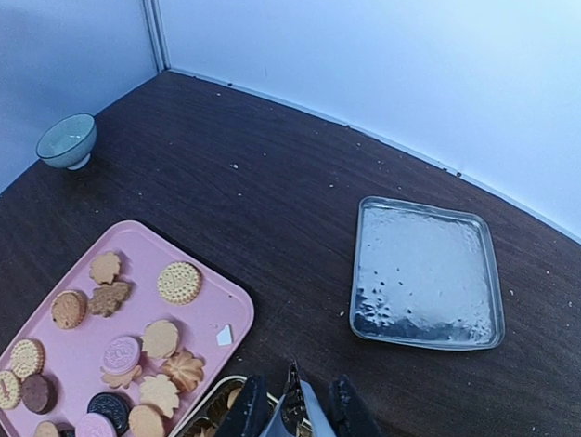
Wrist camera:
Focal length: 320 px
**distance the point at (511, 296) and the tin located at (201, 417)
Options: 59.1 cm | 36.8 cm | 22.9 cm | 95.0 cm**
36.8 cm

**Say whether the tin located at (201, 417) is located less than 9 cm from the camera that shot this.
Options: Yes | No**
No

**Can you see whether the point at (112, 275) or the point at (480, 391) is farther from the camera?
Options: the point at (112, 275) | the point at (480, 391)**
the point at (112, 275)

**Could you estimate how far the point at (287, 297) is from the camera?
Options: 10.5 cm | 32.3 cm | 18.4 cm | 6.0 cm**
32.3 cm

**Please determine how far apart the point at (287, 297) and the point at (480, 391) are.
Options: 46.0 cm | 23.5 cm | 32.8 cm**
23.5 cm

**Give me the depth of the point at (521, 301).
Options: 31.3 cm | 51.0 cm | 19.3 cm | 11.8 cm**
31.3 cm

**Which has the larger depth value, the point at (538, 372) or the point at (548, 256)?
Options: the point at (538, 372) | the point at (548, 256)**
the point at (548, 256)

